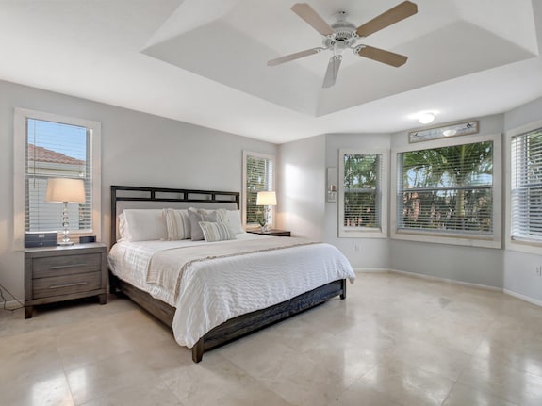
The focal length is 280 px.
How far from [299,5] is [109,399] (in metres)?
2.66

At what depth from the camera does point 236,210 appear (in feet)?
16.0

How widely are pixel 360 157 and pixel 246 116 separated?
225 cm

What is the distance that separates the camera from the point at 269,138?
551cm

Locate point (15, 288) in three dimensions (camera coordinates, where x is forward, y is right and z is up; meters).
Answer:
(3.29, -2.84, -0.95)

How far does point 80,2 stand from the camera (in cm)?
200

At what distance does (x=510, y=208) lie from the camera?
12.2 feet

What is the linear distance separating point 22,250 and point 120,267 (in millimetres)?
1028

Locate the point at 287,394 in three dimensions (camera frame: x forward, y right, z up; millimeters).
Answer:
(1769, 103, -1192)

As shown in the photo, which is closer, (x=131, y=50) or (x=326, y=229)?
(x=131, y=50)

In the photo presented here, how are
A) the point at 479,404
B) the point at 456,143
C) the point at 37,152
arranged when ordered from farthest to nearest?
1. the point at 456,143
2. the point at 37,152
3. the point at 479,404

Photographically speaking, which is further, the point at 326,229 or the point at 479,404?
the point at 326,229

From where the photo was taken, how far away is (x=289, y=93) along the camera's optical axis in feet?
12.0

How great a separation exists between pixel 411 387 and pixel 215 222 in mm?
2744

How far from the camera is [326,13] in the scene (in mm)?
2478

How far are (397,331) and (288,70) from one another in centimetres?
307

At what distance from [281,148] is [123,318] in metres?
4.12

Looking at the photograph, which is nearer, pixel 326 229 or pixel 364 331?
pixel 364 331

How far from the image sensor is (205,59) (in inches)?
112

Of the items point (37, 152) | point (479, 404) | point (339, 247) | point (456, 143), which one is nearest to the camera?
point (479, 404)

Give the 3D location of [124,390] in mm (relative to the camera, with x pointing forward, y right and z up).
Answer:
(1831, -916, -1180)

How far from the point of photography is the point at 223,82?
306cm

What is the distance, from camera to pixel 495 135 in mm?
3846
